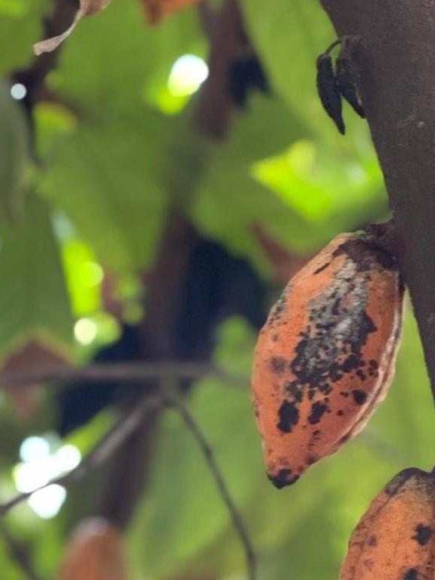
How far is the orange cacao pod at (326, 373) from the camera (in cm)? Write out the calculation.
Edges: (343, 234), (292, 485)
Real span: about 14.4 cm
Apparent span = sqrt((343 - 292)^2 + (485 - 234)^2) = 256 px
Focal length: about 1490 px
Distance = focal length * real span / apparent span = 1490 * 14.4 / 256 = 83.8 cm
